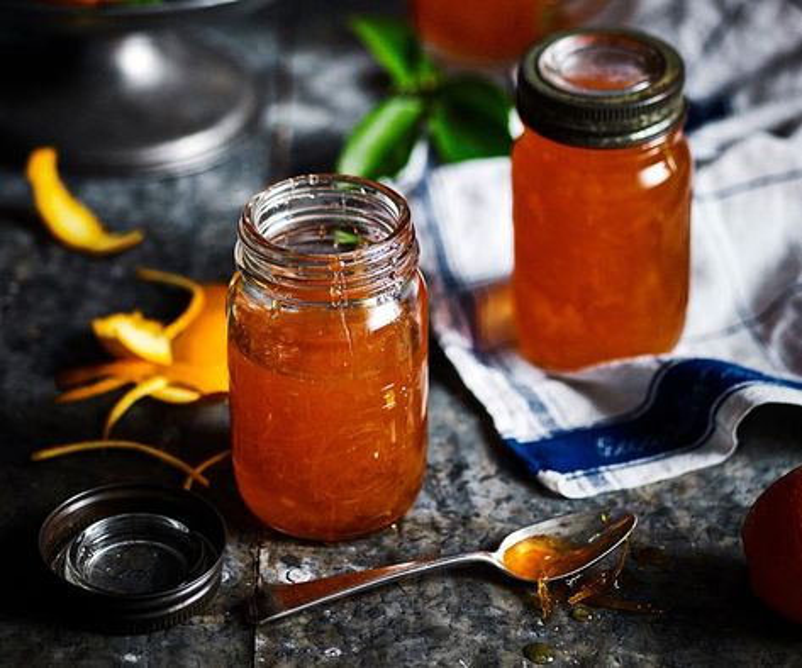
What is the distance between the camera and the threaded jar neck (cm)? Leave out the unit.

94.5

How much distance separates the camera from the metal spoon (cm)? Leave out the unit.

92.4

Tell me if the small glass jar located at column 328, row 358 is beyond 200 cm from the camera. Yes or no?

no

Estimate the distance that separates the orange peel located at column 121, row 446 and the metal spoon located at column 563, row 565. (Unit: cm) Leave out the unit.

19.8

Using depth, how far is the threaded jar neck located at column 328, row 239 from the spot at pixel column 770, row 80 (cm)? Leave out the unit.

32.8

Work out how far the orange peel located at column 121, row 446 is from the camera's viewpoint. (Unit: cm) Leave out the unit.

100.1

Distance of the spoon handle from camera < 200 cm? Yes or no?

yes

